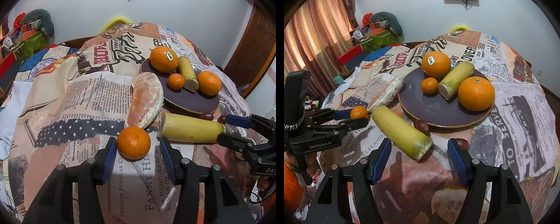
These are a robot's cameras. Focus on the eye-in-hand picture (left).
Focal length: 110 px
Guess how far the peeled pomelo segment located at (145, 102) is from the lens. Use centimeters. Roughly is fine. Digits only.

14

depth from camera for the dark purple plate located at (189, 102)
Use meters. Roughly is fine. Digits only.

0.19

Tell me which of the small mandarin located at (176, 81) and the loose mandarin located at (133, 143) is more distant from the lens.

small mandarin

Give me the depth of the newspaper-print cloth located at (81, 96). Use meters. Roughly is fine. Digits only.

0.15

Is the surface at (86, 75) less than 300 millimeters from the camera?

Yes.

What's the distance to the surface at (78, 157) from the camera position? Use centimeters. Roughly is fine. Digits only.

11

